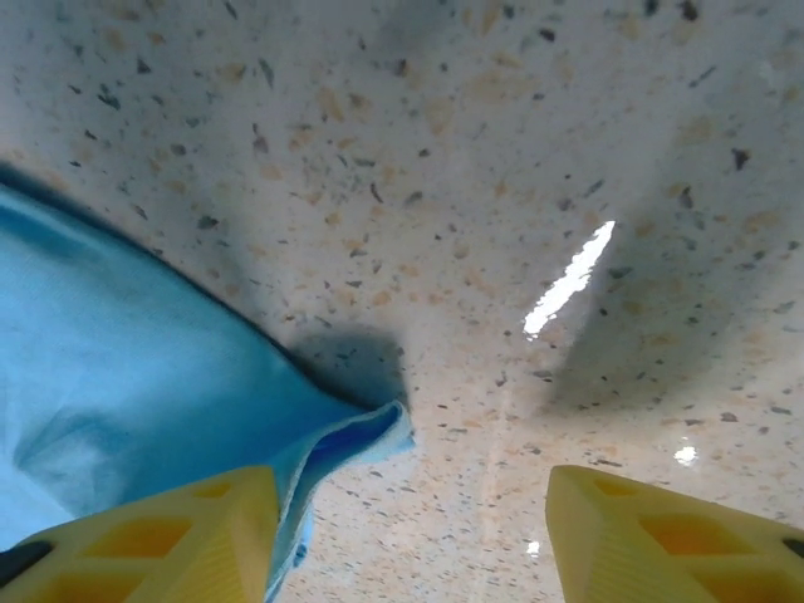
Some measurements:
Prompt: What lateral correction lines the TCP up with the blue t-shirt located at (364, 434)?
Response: 1.0 cm left

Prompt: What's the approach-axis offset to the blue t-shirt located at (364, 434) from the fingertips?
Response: 1.5 cm

